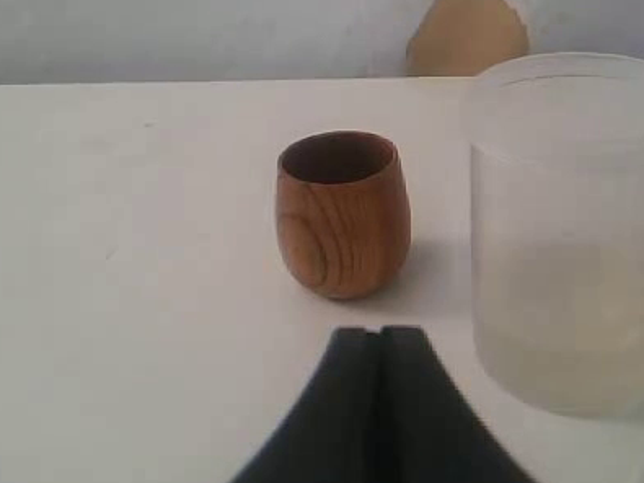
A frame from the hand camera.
The brown wooden cup seen at (343, 216) measures 0.070 m across.
The range from the camera to the frosted unmarked plastic cup seen at (574, 234) is 0.319 m.
